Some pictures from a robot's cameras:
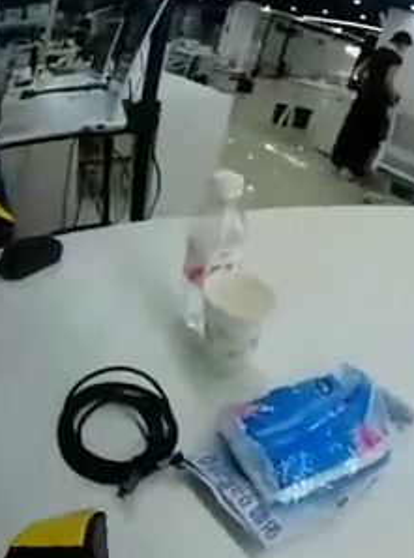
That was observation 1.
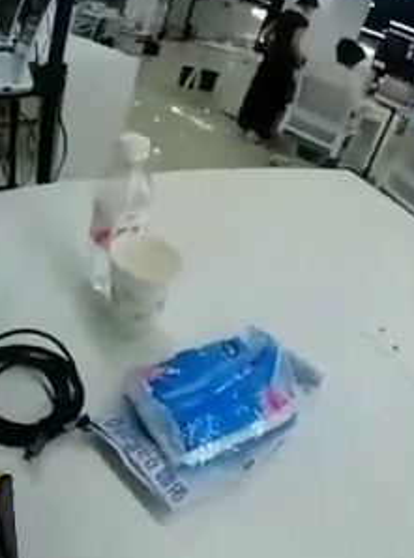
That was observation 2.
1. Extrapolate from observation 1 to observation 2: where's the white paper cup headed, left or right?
Left.
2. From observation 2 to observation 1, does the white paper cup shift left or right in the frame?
Right.
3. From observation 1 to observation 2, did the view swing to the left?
No.
